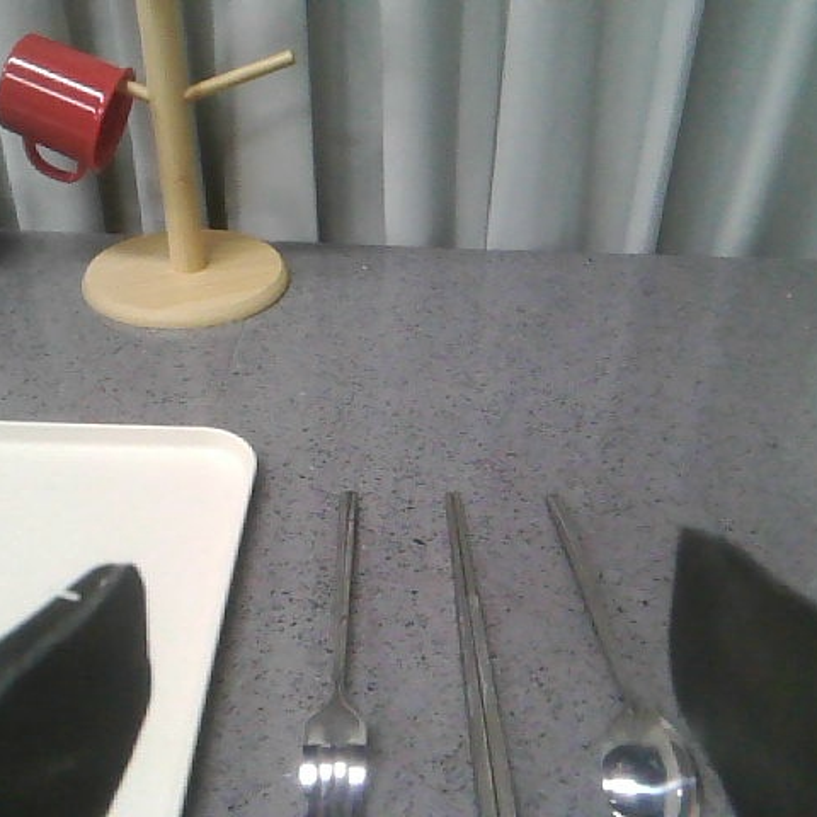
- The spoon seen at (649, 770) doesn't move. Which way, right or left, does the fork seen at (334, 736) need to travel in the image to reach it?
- Right.
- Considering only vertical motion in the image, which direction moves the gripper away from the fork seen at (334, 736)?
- Up.
